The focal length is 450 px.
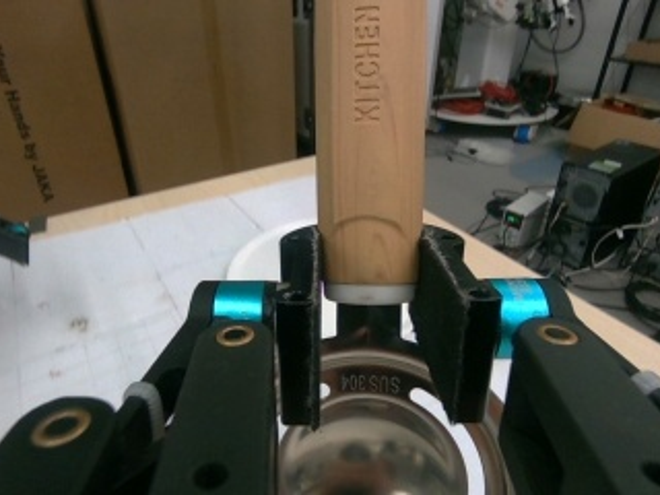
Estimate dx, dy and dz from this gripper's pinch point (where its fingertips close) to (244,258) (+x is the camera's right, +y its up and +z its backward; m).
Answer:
(-0.093, -0.005, -0.337)

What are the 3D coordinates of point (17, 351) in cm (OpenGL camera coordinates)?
(-25.1, -8.4, -35.3)

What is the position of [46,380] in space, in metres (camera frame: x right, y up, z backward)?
(-0.211, -0.099, -0.328)

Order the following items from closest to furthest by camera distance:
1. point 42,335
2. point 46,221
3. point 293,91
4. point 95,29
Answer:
point 42,335 < point 46,221 < point 95,29 < point 293,91

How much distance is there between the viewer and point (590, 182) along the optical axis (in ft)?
4.699

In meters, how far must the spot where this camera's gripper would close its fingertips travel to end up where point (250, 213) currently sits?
0.459

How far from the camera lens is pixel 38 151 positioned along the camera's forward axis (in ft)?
5.378

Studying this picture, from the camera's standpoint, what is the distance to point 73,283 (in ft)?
1.413

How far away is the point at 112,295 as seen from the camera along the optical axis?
41.4 cm

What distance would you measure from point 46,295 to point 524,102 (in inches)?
116.87

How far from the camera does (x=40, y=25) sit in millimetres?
1481

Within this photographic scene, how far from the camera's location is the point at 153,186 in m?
1.857

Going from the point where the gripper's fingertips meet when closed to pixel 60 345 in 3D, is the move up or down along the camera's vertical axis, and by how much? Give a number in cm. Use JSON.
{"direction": "down", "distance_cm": 7.3}

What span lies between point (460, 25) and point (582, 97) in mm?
892

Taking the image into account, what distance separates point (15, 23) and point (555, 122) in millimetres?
2883

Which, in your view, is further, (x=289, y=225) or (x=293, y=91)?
(x=293, y=91)

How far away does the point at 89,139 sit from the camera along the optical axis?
67.54 inches

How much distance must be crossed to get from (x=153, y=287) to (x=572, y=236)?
1500 mm

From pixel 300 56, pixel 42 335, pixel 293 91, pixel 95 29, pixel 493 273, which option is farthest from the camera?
pixel 300 56

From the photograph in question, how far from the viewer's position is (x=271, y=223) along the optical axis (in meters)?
0.532

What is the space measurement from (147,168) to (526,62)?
2675 mm

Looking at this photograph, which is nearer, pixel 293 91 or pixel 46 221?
pixel 46 221

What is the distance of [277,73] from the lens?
194.2 centimetres

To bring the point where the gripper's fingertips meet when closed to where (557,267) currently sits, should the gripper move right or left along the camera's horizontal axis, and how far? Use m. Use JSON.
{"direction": "right", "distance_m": 0.810}

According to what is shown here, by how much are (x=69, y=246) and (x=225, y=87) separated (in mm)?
1517

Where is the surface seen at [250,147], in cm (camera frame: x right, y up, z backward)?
(-35.9, 45.3, -202.5)

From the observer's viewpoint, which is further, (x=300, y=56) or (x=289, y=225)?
(x=300, y=56)
